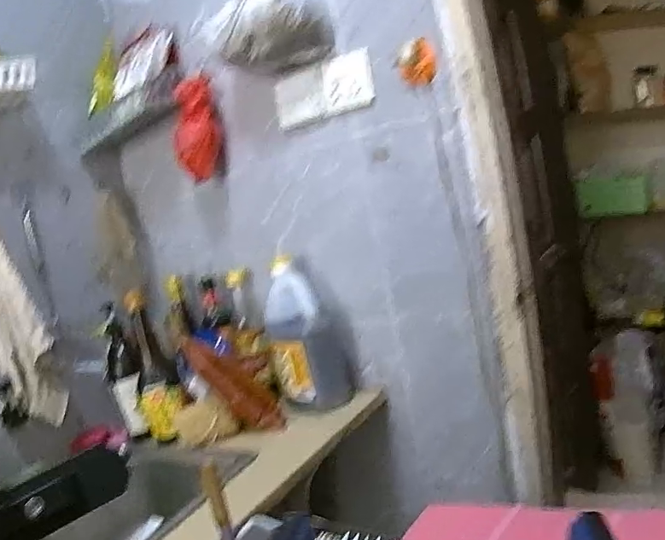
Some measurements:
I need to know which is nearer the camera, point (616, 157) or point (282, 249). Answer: point (282, 249)
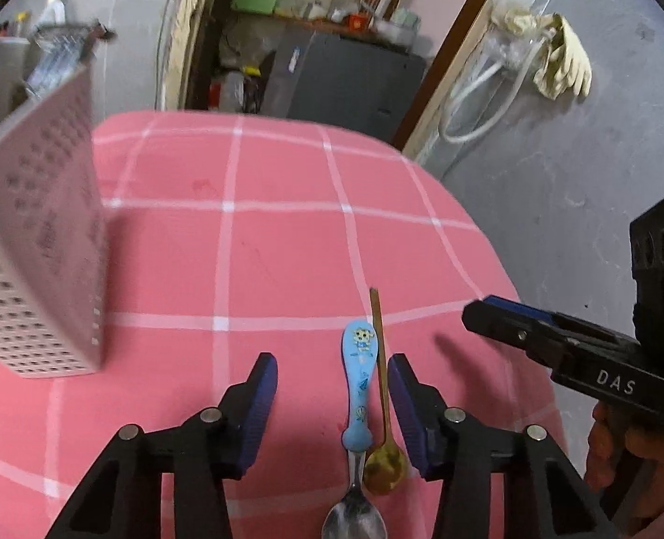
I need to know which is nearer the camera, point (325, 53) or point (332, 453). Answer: point (332, 453)
